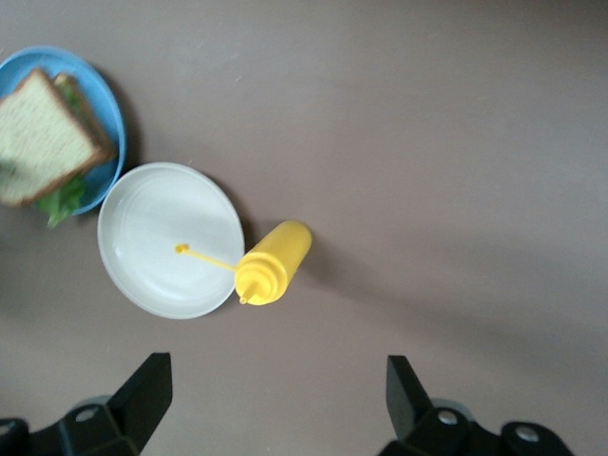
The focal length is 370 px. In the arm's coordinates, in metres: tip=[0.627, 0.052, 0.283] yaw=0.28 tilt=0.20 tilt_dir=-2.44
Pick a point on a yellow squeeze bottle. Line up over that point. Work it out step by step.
Yellow squeeze bottle: at (264, 273)
Going straight down, the gripper lands at: (338, 233)
Error right in the image ≈ -0.049 m
Error up in the image ≈ -0.005 m
Image right, in the arm's axes = (cos(yaw), sin(yaw)) = (cos(0.28), sin(0.28)) = (0.961, 0.276)
Image up, in the arm's axes = (-sin(yaw), cos(yaw)) = (-0.276, 0.961)
Move = error right × image right + error up × image up = -0.049 × (0.961, 0.276) + (-0.005) × (-0.276, 0.961) = (-0.046, -0.018) m
Target = tip + move = (0.627, 0.052) + (-0.046, -0.018) = (0.581, 0.034) m
Distance to move = √((-0.046)² + (-0.018)²) = 0.049 m
Lined up to begin with (within 0.02 m)? 0.049 ≥ 0.02, so no
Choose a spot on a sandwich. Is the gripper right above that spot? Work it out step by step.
Sandwich: at (53, 140)
Going straight down, the gripper lands at: (338, 233)
Error right in the image ≈ -0.320 m
Error up in the image ≈ 0.114 m
Image right, in the arm's axes = (cos(yaw), sin(yaw)) = (cos(0.28), sin(0.28)) = (0.961, 0.276)
Image up, in the arm's axes = (-sin(yaw), cos(yaw)) = (-0.276, 0.961)
Move = error right × image right + error up × image up = -0.320 × (0.961, 0.276) + 0.114 × (-0.276, 0.961) = (-0.339, 0.021) m
Target = tip + move = (0.627, 0.052) + (-0.339, 0.021) = (0.288, 0.073) m
Distance to move = √((-0.339)² + 0.021²) = 0.340 m
Lined up (within 0.02 m)? 0.340 ≥ 0.02, so no
